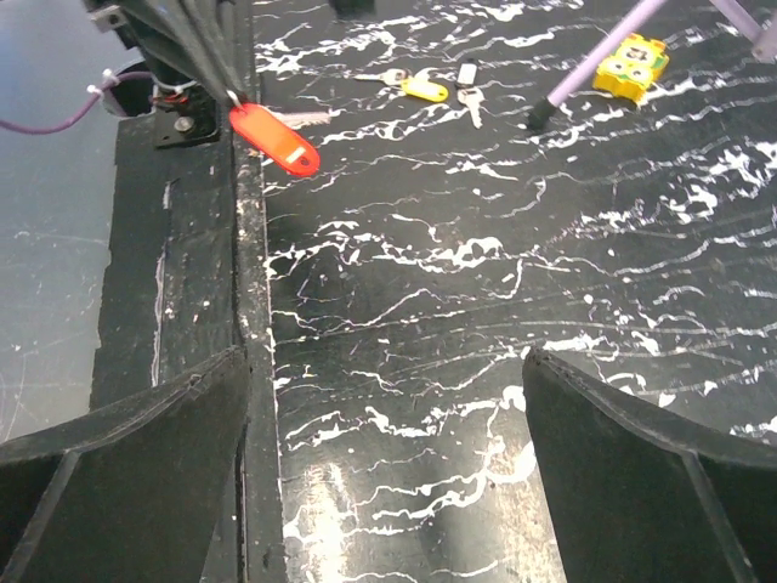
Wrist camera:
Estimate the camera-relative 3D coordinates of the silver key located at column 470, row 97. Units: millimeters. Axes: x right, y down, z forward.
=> (83, -202, 482)
